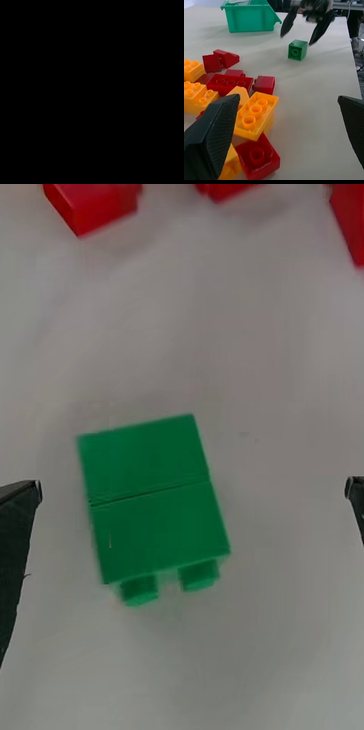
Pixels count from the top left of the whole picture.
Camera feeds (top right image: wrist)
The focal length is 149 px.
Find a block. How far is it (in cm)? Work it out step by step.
Location: (298, 49)
Opposite edges: (295, 60), (299, 40)
Size in the image = √((299 - 295)² + (60 - 40)²) = 20 px
Real size ≈ 4.2 cm
Depth = focal length · real size / size in the image = 149 · 4.2 / 20 = 31.3 cm
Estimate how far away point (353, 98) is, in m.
0.09
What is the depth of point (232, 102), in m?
0.09
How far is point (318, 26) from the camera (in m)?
0.30
